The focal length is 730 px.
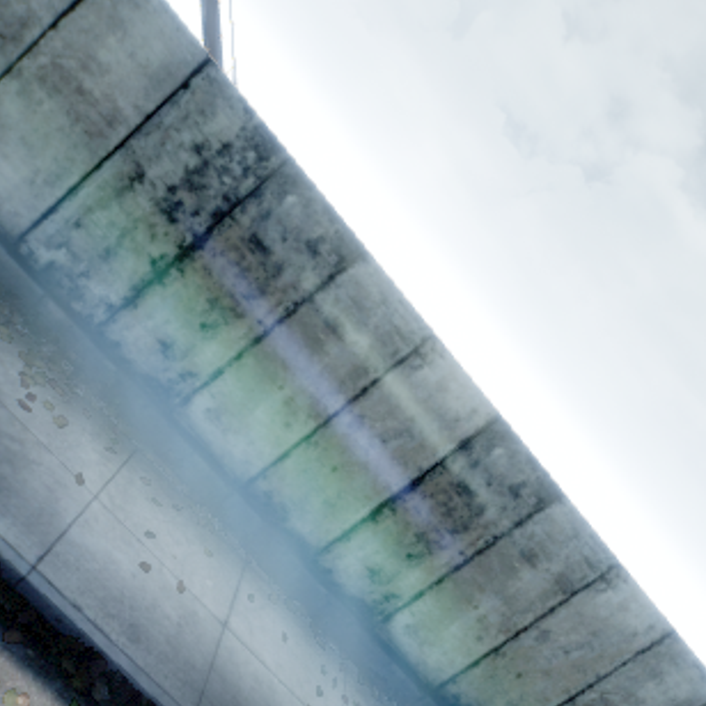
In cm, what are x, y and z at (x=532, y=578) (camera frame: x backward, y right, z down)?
(-886, 222, 280)

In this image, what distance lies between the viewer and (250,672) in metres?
7.22

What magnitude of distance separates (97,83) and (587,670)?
8.95 meters

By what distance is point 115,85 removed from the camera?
772 cm

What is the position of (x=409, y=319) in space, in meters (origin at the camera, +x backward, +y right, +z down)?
(-8.17, 0.63, -0.35)

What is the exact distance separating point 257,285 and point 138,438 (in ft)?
7.42

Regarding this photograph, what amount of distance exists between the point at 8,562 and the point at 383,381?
4245 mm

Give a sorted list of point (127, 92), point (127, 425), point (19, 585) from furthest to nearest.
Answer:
point (127, 425) > point (127, 92) > point (19, 585)

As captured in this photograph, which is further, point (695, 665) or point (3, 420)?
point (695, 665)

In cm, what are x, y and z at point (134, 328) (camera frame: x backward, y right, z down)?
(-828, -244, -25)

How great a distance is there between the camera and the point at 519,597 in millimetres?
8917

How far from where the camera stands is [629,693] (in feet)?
30.2

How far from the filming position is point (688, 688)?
30.0 feet

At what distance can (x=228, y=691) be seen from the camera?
6.72 meters

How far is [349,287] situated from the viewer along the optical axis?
8112 millimetres

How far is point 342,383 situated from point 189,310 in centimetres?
189

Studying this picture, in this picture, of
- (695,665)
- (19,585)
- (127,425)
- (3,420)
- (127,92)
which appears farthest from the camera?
(695,665)

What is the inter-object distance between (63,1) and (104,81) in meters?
0.81

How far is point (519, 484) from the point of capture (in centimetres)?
858

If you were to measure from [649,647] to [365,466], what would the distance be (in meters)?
4.37

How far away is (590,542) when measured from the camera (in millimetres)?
8723

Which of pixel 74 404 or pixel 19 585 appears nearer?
pixel 19 585
